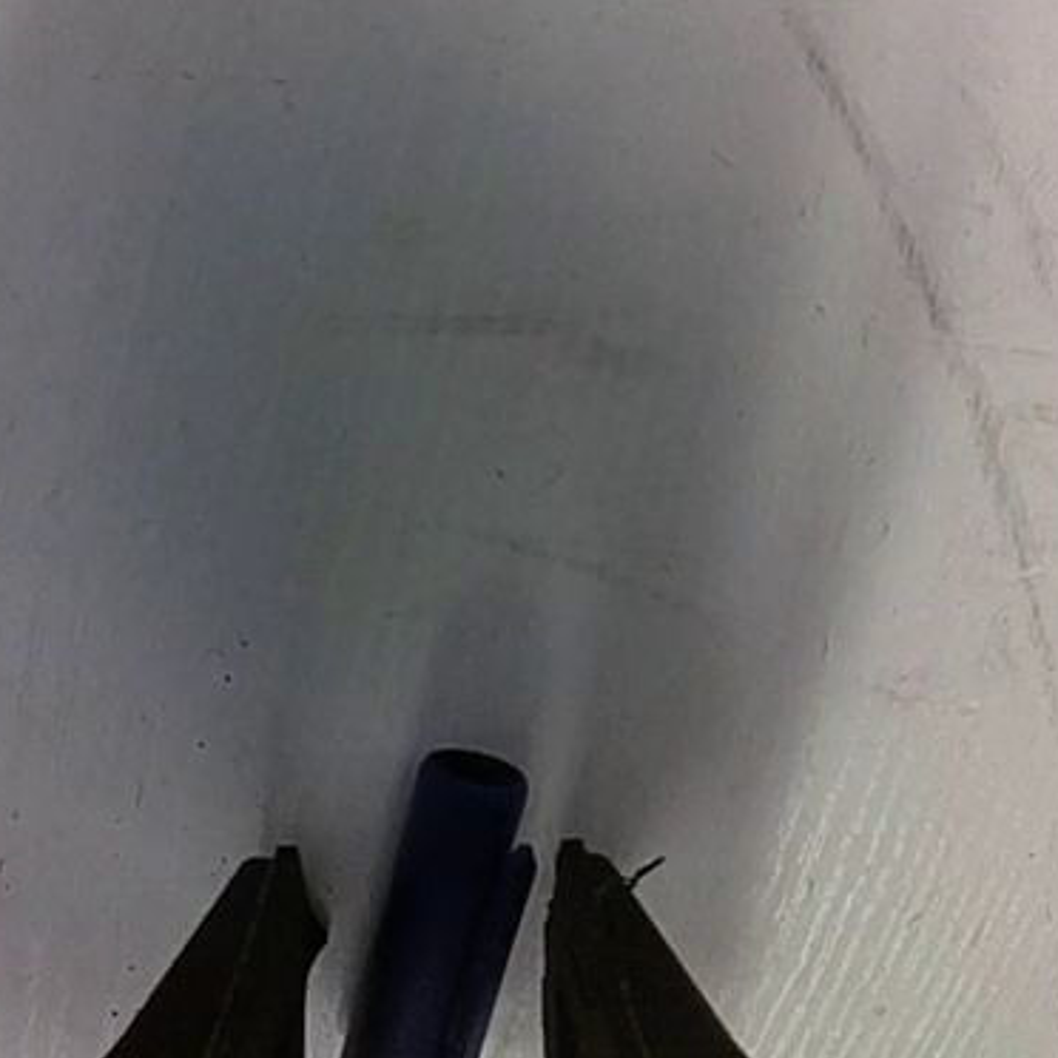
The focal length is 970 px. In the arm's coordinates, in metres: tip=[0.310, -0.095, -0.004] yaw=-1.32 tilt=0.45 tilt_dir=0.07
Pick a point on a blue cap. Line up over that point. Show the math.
Blue cap: pixel (439, 934)
Going straight down, the gripper lands at: (439, 893)
Offset right in the picture ≈ -0.001 m
Offset up in the picture ≈ -0.004 m
Picture right, in the arm's axes = (cos(yaw), sin(yaw)) = (cos(-1.32), sin(-1.32)) = (0.248, -0.969)
Picture up, in the arm's axes = (-sin(yaw), cos(yaw)) = (0.969, 0.248)
Move = offset right × picture right + offset up × picture up = -0.001 × (0.248, -0.969) + (-0.004) × (0.969, 0.248) = (-0.004, 0.000) m
New position = tip + move = (0.310, -0.095) + (-0.004, 0.000) = (0.306, -0.095) m
Length of the move = √((-0.004)² + 0.000²) = 0.004 m
Lined up to begin with (within 0.02 m)? 0.004 < 0.02, so yes
